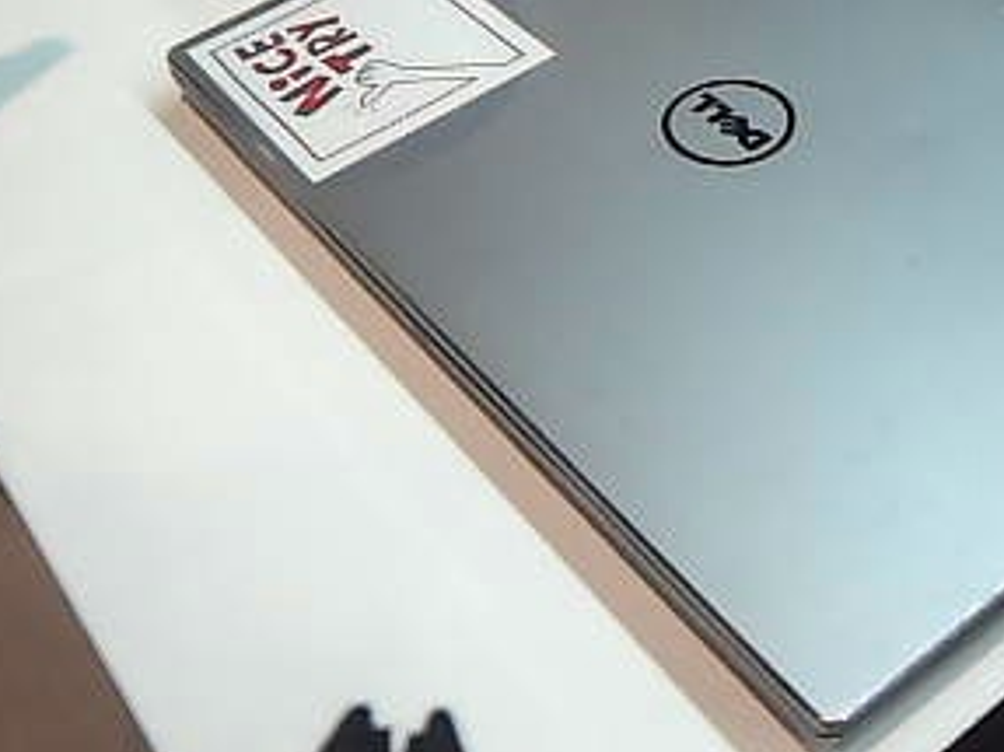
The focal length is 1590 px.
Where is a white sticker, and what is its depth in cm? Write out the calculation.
Location: (369, 57)
Edges: (248, 116), (480, 1)
Size in the image = sqrt((480 - 248)**2 + (116 - 1)**2) = 259 px
True size ~ 8.9 cm
Distance = focal length * true size / size in the image = 1590 * 8.9 / 259 = 54.6 cm
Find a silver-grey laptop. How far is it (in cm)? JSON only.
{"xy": [851, 267], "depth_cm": 43.4}
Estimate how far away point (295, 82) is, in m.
0.524
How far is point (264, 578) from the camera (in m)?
0.398
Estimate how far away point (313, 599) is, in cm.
39.2
